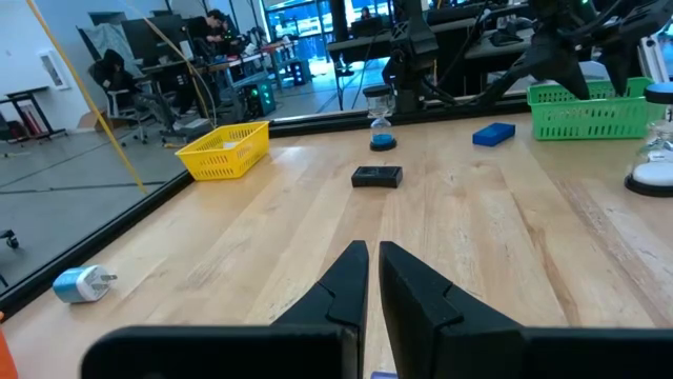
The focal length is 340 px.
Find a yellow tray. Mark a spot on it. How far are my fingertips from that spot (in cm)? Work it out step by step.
Where the fingertips would meet: pixel (370, 252), depth ≈ 11.0 cm
Yellow tray: pixel (221, 156), depth ≈ 54.0 cm
Ahead = object depth - fingertip depth = 54.0 - 11.0 = 43.0 cm
Right of the fingertips ≈ -19.7 cm
Down from the fingertips ≈ -7.7 cm
Straight-line distance = √(ahead² + right² + down²) = √(43.0² + (-19.7)² + (-7.7)²) = 47.9 cm
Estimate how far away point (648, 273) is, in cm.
24.2
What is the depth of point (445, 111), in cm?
64.4
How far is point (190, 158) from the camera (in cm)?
55.4
